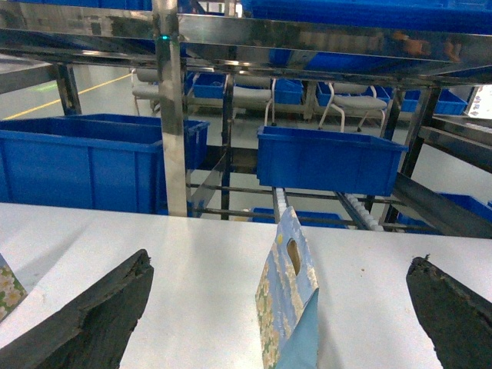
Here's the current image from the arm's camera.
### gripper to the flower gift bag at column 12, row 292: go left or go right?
It's left for the flower gift bag at column 12, row 292.

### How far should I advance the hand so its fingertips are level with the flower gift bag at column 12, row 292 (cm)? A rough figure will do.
Around 20 cm forward.

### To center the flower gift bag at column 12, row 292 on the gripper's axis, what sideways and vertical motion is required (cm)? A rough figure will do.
Move 32 cm left and 24 cm down.

